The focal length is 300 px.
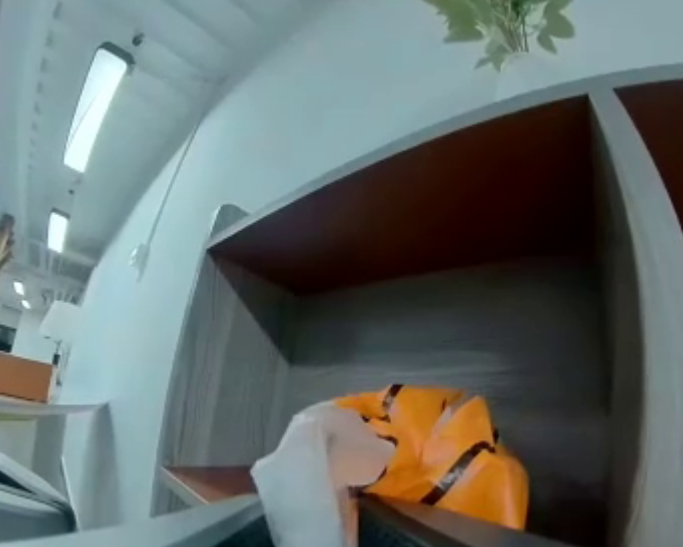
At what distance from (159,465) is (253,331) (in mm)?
160

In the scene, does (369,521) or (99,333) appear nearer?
(369,521)

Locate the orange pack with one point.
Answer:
(453,459)

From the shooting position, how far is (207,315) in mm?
269

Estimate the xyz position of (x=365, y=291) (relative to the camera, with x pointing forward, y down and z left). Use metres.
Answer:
(0.302, 0.017, -0.024)

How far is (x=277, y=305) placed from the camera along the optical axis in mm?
338

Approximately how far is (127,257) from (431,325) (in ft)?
5.663

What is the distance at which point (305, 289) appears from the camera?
1.129 ft

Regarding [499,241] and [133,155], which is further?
[133,155]

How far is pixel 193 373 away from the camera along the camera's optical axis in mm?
242

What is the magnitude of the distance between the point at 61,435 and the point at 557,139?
2.556 m

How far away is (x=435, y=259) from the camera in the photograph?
0.817ft

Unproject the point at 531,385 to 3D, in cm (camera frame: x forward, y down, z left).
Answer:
(17.5, 6.8, -12.9)

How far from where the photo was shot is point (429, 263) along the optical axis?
256 millimetres

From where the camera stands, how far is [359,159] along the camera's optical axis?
18.6cm

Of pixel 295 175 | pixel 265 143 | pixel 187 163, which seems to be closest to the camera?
pixel 295 175

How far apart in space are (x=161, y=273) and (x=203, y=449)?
0.786m

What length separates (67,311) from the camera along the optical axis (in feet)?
7.642
